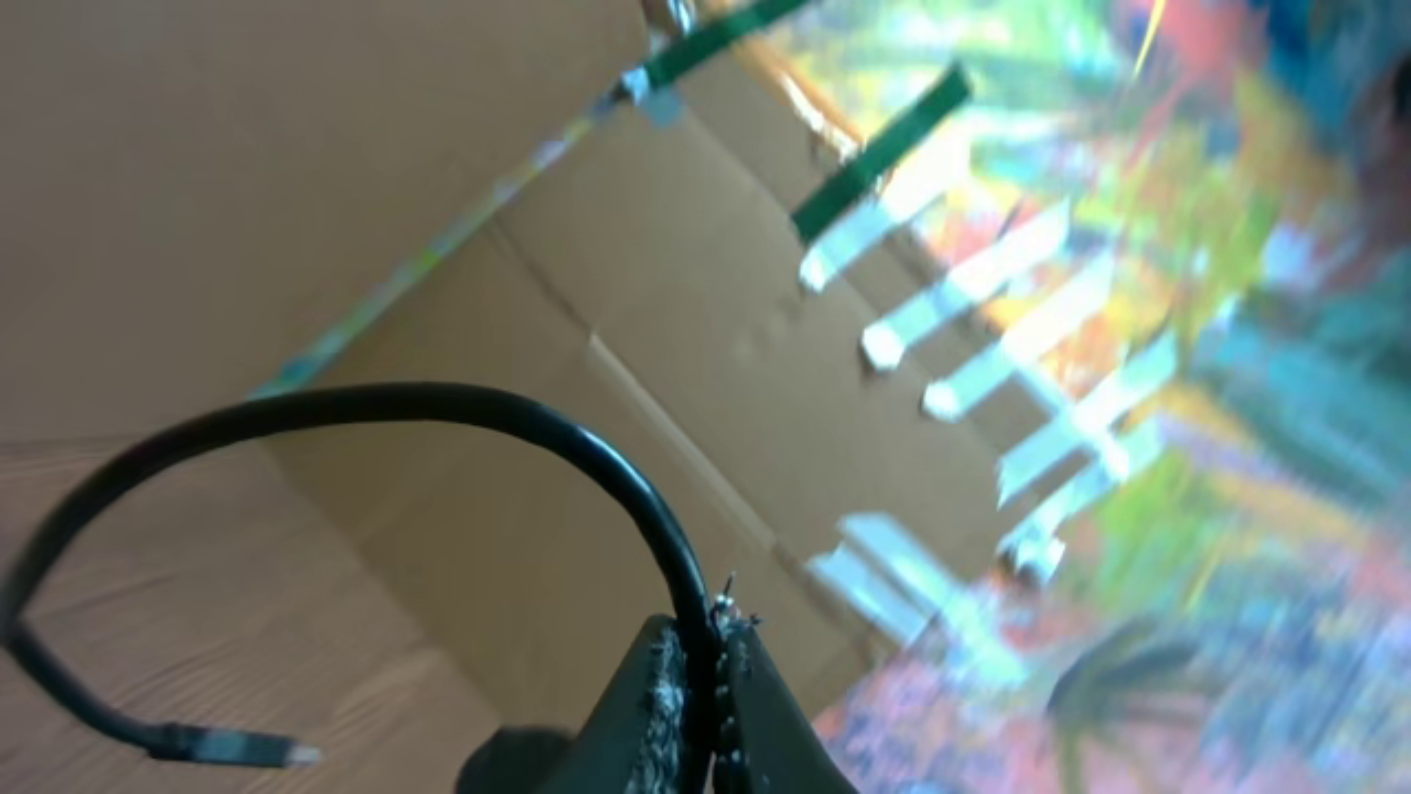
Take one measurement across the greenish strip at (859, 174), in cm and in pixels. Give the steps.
Actual span ≈ 31.0 cm
Edges: (799, 230), (964, 78)
Apparent span = √((964 - 799)² + (230 - 78)²) = 224 px
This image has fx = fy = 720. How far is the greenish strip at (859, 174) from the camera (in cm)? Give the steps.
Distance from the camera = focal length · actual span / apparent span = 720 · 31.0 / 224 = 99.6 cm
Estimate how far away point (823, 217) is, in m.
0.974
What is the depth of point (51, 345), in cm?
59.1
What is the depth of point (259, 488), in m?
0.905
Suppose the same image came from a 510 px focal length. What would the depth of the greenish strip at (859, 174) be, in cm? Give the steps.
Distance from the camera = focal length · actual span / apparent span = 510 · 31.0 / 224 = 70.6 cm
